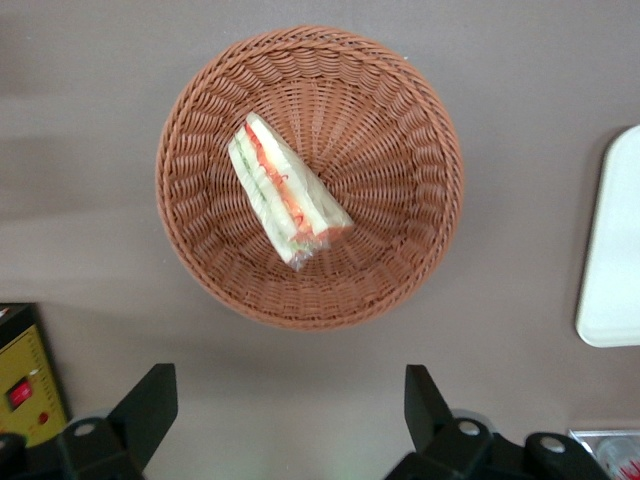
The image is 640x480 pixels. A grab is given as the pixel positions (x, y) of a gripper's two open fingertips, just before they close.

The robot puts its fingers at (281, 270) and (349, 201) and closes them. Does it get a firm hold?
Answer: Yes

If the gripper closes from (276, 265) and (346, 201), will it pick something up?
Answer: Yes

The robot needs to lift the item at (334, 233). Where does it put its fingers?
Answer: [[262, 250], [331, 186]]

